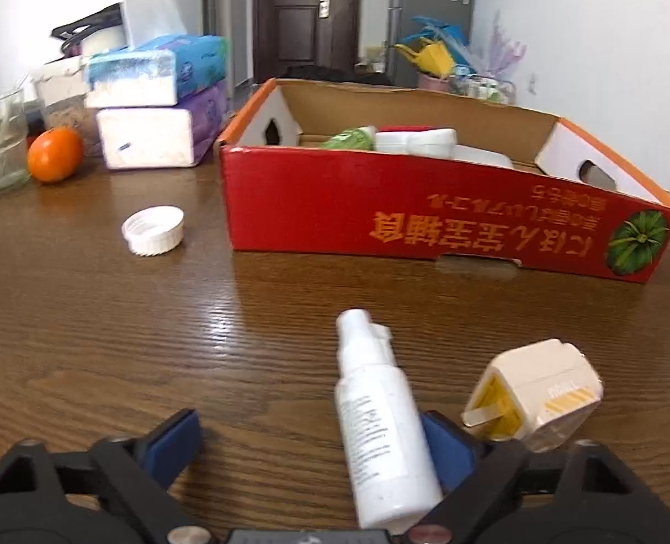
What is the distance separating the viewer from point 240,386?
0.568 ft

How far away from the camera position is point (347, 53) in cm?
409.3

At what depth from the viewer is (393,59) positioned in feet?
8.642

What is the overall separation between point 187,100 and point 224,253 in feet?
0.633

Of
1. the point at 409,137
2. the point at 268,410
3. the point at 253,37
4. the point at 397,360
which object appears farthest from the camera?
the point at 253,37

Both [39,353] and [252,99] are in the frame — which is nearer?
[39,353]

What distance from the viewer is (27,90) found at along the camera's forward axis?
36.6 cm

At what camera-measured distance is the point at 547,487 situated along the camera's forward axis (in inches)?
3.15

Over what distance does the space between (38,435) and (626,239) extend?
14.54 inches

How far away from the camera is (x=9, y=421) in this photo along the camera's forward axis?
0.458 feet

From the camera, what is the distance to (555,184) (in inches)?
8.64

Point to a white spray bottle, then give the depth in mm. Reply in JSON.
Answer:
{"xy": [380, 422], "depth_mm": 122}

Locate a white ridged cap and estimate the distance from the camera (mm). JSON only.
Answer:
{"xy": [154, 229], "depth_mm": 252}

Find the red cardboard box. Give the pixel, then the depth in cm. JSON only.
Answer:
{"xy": [424, 213], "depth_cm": 23.7}

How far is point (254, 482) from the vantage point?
137mm

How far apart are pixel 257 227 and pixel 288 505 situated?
0.532 feet

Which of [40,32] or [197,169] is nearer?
[197,169]

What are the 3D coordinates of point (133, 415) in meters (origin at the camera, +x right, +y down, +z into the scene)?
(-0.087, 0.060, 0.154)

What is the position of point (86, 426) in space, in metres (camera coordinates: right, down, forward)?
(-0.107, 0.065, 0.146)

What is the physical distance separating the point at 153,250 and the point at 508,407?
222 mm
